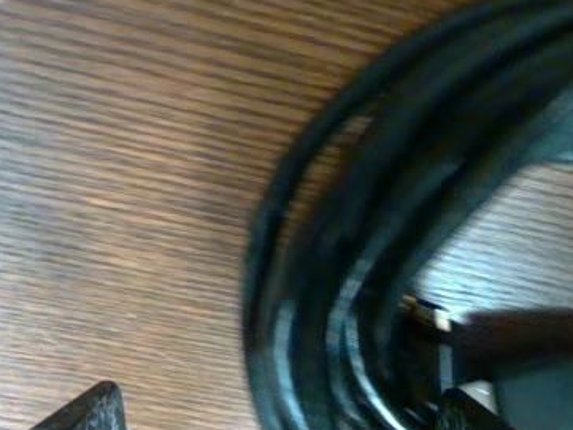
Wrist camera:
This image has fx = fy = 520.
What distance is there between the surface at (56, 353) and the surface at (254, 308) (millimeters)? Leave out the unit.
50
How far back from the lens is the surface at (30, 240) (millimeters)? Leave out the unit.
108
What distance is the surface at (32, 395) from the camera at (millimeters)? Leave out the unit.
126
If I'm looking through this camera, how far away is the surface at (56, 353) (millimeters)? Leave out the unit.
121
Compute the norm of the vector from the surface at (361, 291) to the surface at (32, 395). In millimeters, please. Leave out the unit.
86
